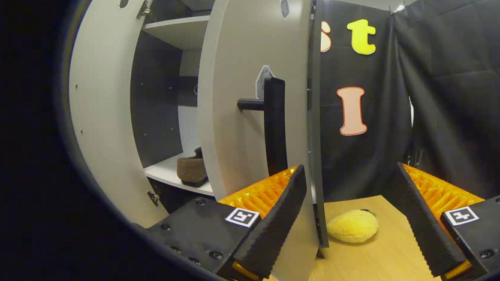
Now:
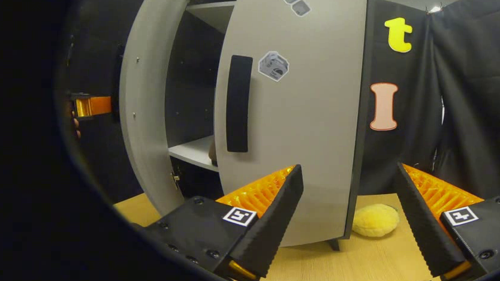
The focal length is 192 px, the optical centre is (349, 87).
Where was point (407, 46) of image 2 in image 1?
[371, 48]
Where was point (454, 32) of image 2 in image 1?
[417, 31]
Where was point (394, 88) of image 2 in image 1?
[360, 91]
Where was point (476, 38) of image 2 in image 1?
[440, 35]
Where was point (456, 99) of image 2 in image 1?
[424, 98]
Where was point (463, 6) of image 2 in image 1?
[426, 3]
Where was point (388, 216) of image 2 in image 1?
[366, 221]
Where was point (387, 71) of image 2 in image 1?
[352, 75]
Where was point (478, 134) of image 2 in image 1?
[449, 132]
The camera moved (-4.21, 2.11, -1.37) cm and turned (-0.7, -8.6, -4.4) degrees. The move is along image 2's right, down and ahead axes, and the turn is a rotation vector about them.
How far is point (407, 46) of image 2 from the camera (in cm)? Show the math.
Same point in image 1: (371, 48)
Lens distortion: too large to triangulate
Estimated depth ~ 123.1 cm
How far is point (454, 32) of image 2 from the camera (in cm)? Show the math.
Same point in image 1: (417, 31)
Lens distortion: too large to triangulate
Estimated depth ~ 102.5 cm
